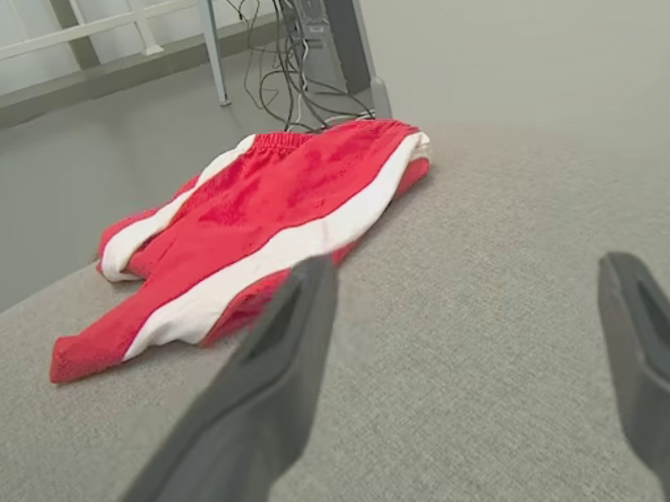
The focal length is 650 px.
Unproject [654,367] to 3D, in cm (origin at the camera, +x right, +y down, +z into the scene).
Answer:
(3.9, 1.5, 7.6)

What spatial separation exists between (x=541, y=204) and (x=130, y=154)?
173.5cm

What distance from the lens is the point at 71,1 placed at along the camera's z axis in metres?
2.269

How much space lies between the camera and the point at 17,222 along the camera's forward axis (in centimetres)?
172.1

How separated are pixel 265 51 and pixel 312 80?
2.125 ft

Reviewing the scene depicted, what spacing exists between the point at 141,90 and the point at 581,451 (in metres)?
2.472

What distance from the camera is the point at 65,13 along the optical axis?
7.499 feet

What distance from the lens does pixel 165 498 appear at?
0.223 feet

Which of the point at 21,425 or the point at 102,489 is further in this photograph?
the point at 21,425

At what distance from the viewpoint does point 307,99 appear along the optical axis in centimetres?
188.9

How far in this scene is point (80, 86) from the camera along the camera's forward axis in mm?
2342

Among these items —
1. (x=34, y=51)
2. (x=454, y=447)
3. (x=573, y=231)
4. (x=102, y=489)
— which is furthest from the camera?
(x=34, y=51)

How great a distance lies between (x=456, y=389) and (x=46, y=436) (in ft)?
0.643

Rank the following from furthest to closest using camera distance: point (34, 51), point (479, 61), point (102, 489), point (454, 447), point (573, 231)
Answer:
1. point (34, 51)
2. point (479, 61)
3. point (573, 231)
4. point (102, 489)
5. point (454, 447)

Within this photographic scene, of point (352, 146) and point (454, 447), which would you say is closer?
point (454, 447)

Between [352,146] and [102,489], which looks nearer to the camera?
[102,489]

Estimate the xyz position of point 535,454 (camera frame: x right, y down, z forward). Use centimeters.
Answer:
(6.9, 7.1, 22.1)

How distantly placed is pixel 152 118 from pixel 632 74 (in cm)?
174.2

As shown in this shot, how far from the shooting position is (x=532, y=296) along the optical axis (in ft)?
0.973

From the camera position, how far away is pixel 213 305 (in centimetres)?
33.7

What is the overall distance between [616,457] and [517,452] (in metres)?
0.034

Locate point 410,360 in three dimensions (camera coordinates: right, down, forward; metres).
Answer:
(0.033, 0.048, 0.285)

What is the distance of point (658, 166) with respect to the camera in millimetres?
391
